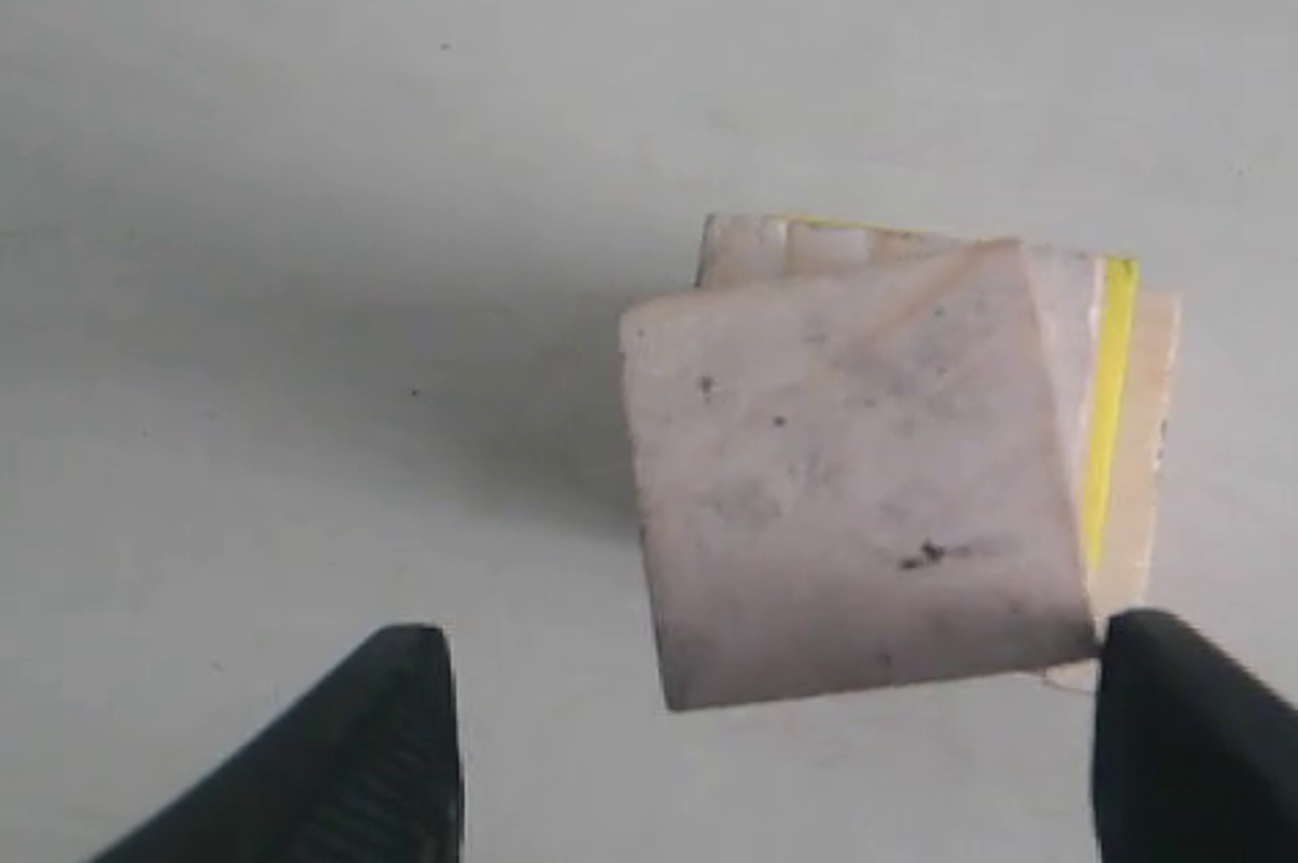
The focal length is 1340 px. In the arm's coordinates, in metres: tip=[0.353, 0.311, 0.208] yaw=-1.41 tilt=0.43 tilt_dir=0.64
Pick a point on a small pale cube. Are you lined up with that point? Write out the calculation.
Small pale cube: pixel (851, 476)
Where the gripper would land: (779, 716)
Error right in the image: about 0.006 m
Error up in the image: about 0.022 m
Image right, in the arm's axes = (cos(yaw), sin(yaw)) = (cos(-1.41), sin(-1.41)) = (0.160, -0.987)
Image up, in the arm's axes = (-sin(yaw), cos(yaw)) = (0.987, 0.160)
Move = error right * image right + error up * image up = 0.006 * (0.160, -0.987) + 0.022 * (0.987, 0.160) = (0.023, -0.002) m
Goal = tip + move = (0.353, 0.311) + (0.023, -0.002) = (0.376, 0.309) m
Length of the move = sqrt(0.023^2 + (-0.002)^2) = 0.023 m
Lined up (within 0.02 m)? 0.023 >= 0.02, so no
